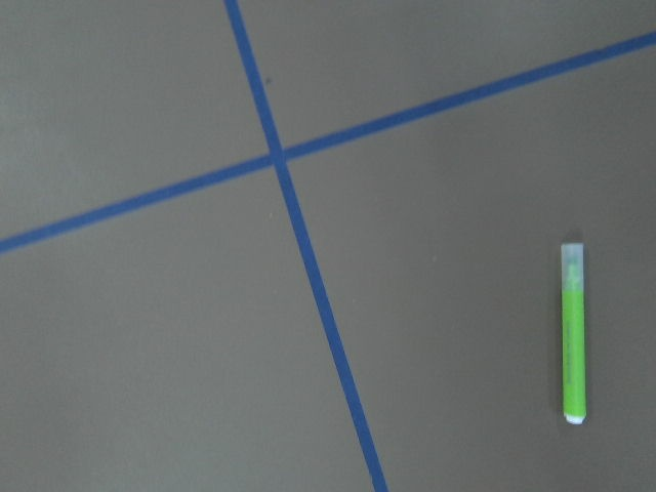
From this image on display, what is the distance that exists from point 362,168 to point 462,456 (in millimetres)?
243

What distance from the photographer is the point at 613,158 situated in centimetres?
38.2

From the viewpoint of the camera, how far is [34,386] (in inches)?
14.99

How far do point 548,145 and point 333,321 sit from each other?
0.735 ft

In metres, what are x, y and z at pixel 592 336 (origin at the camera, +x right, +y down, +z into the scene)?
(0.212, 0.071, 0.380)

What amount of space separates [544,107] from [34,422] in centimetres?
48.3

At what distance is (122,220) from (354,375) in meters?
0.224

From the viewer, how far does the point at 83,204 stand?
0.384 m

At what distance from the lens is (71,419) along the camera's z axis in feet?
1.247

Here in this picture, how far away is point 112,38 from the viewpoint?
0.386m

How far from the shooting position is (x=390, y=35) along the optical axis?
0.385 meters

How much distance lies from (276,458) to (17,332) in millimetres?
231

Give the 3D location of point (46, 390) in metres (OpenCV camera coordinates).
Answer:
(-0.226, 0.114, 0.381)

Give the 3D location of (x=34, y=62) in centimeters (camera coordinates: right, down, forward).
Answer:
(-24.0, -15.2, 38.6)

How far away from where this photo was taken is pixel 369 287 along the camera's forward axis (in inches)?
15.02

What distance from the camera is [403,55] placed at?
0.385 metres

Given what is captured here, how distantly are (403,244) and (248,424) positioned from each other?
7.47 inches

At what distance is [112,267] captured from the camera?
38.2 centimetres
